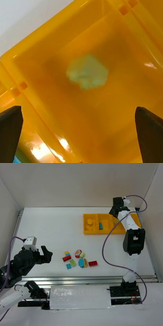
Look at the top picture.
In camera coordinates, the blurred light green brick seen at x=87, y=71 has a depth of 10in.
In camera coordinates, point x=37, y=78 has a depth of 9in.
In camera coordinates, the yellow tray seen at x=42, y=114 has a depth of 8in.
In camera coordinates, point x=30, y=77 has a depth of 8in.
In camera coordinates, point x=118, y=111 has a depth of 10in.
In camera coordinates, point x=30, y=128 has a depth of 11in.
